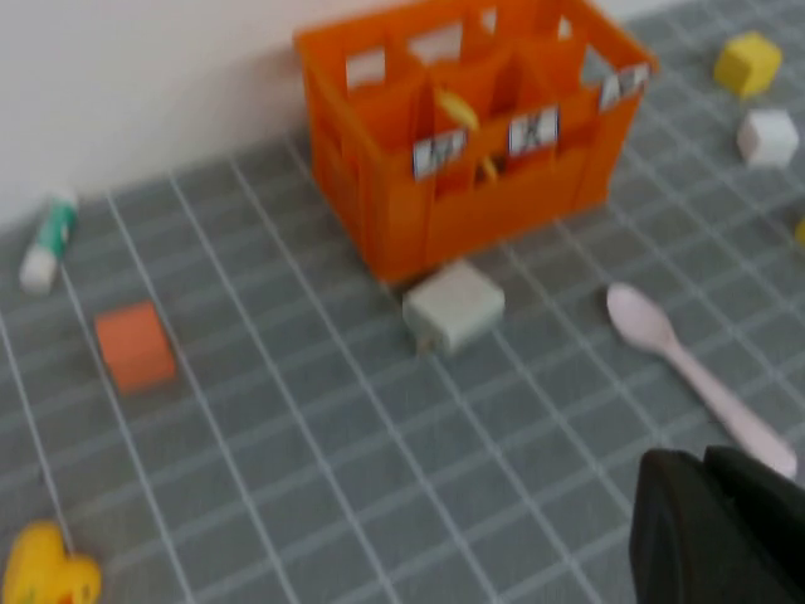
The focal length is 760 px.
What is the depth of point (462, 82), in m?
0.500
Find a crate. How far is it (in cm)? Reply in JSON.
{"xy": [415, 200], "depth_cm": 47.9}
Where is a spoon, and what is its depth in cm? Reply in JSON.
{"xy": [642, 321], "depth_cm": 52.2}
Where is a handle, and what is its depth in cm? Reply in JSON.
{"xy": [747, 428], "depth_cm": 47.0}
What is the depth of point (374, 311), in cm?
53.3
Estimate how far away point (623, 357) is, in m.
0.511
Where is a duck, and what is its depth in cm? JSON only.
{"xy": [43, 575], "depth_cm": 38.7}
